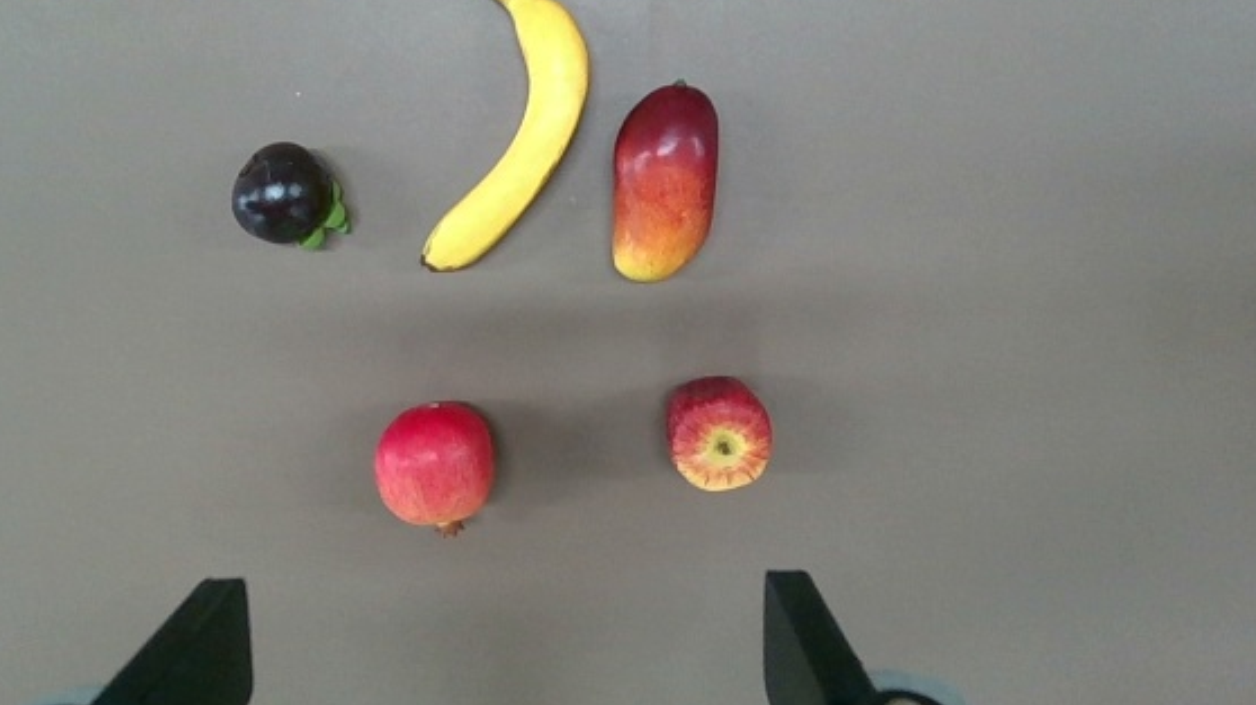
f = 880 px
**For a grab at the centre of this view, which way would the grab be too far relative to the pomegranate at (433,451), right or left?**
right

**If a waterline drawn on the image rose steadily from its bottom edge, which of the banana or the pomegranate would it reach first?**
the pomegranate

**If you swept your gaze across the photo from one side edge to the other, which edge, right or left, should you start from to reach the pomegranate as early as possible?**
left

